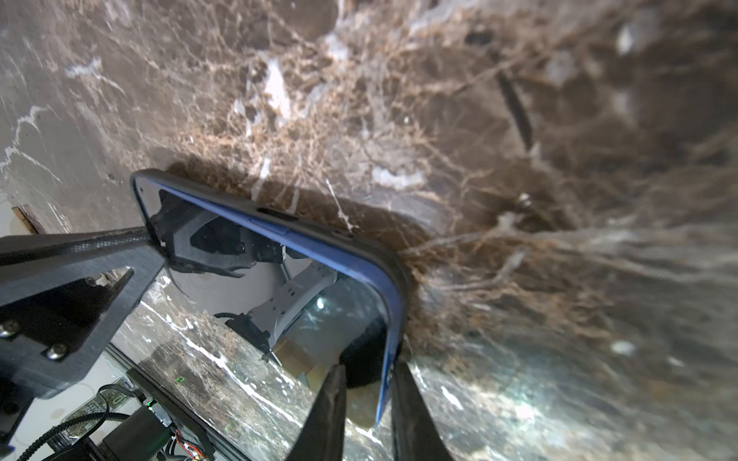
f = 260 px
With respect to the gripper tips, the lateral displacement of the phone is 2.2 centimetres left.
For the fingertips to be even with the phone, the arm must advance 1.7 centimetres.
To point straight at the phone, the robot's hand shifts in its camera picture up.
